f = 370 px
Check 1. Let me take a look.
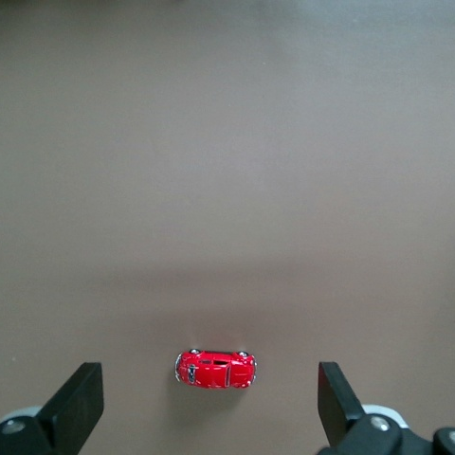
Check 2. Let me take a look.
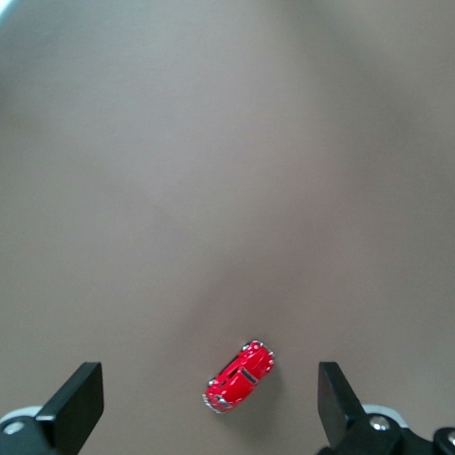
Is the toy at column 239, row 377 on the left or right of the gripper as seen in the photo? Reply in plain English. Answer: Compared with the jaws, the toy at column 239, row 377 is off to the right.
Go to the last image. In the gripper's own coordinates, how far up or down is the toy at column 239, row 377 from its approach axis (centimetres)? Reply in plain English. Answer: Relative to where the jaws point in the wrist view, the toy at column 239, row 377 is 16.3 centimeters down.
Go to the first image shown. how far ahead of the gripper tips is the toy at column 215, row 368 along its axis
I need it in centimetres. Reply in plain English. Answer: Projected onto the approach axis, the distance from the fingertips to the toy at column 215, row 368 comes to 32.3 centimeters.
